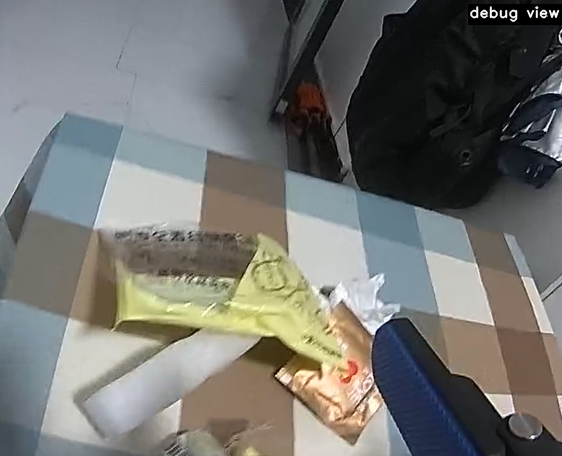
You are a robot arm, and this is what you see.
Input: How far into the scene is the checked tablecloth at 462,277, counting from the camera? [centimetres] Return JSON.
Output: {"value_cm": 40.1}
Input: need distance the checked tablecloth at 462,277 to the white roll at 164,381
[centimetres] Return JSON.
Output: {"value_cm": 28.7}
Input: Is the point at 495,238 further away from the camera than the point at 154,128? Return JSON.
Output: {"value": false}
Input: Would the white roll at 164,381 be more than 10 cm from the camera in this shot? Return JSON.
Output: {"value": true}
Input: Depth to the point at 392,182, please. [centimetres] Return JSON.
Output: {"value_cm": 64.0}
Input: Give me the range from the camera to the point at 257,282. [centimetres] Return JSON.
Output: {"value_cm": 24.7}
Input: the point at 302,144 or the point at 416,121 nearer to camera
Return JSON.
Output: {"value": "point at 416,121"}
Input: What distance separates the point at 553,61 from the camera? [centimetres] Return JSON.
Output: {"value_cm": 48.2}
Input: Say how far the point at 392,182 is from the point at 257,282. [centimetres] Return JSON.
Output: {"value_cm": 43.2}
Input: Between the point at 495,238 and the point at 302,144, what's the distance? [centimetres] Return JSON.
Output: {"value_cm": 77.4}
